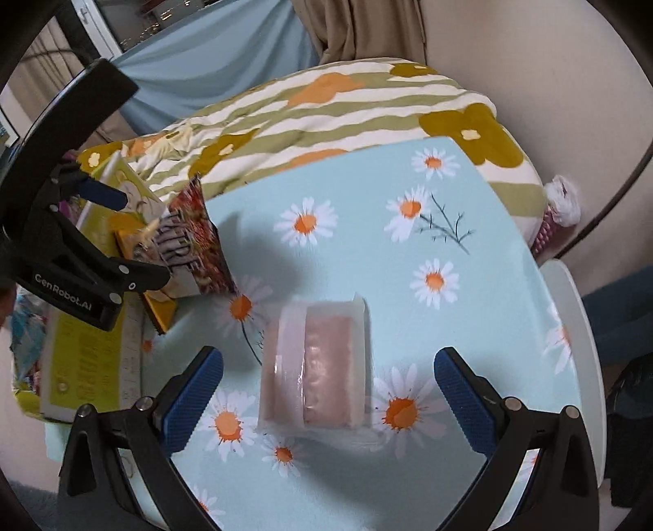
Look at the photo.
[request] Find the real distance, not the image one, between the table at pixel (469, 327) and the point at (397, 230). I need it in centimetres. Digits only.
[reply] 9.8
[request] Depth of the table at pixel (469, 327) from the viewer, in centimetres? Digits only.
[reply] 15.4
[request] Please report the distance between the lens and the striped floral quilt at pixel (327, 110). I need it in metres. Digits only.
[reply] 0.617
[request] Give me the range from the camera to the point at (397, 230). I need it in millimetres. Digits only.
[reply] 201
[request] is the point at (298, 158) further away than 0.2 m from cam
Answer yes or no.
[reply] yes
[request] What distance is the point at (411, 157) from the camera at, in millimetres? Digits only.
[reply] 235
